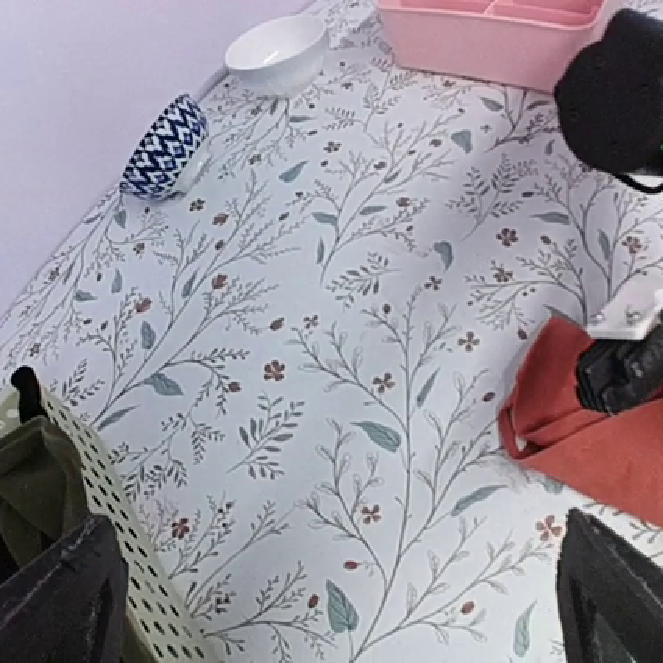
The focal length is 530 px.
The cloth at (640, 460) lies roughly nine inches from the fingertips.
